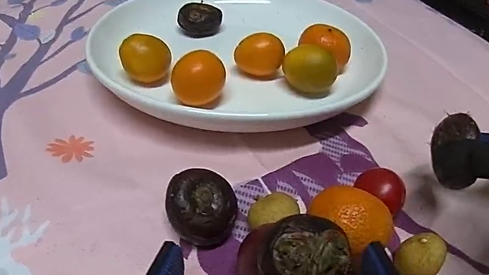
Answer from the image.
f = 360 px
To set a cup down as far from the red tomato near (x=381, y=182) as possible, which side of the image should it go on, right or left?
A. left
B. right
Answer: A. left
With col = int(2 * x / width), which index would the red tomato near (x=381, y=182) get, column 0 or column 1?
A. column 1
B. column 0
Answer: A. column 1
